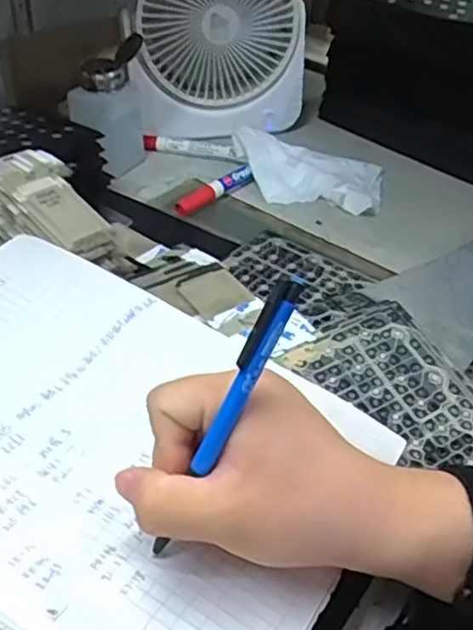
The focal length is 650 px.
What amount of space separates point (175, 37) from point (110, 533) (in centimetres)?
52.9

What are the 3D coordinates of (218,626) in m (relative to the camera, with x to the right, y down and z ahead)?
(-0.007, 0.129, 0.276)

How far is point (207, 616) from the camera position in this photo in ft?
0.913

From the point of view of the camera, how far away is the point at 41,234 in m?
0.465

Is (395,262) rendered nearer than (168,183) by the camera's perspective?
Yes

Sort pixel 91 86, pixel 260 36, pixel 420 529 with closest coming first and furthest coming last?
pixel 420 529, pixel 91 86, pixel 260 36

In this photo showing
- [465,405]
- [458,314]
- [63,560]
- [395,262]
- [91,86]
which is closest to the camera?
[63,560]

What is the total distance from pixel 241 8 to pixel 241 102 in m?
0.100

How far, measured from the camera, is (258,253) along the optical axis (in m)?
0.554

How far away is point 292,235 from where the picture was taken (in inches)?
22.95

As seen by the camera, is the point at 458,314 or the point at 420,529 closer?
the point at 420,529

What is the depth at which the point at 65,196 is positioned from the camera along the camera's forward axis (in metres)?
0.484

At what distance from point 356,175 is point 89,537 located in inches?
18.56

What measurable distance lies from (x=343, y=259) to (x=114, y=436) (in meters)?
0.282

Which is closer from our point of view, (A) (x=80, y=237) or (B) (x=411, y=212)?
(A) (x=80, y=237)

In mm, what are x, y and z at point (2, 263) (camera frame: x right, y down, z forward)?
(-154, -35, 438)

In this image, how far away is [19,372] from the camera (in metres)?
0.381

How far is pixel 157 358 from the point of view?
1.272 ft

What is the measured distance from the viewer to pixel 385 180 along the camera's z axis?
25.91 inches

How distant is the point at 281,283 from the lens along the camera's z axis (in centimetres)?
25.0

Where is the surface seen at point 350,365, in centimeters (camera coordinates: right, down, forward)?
(7.0, 3.1, 39.6)

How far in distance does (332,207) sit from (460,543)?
1.332 feet

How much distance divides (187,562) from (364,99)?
23.01 inches
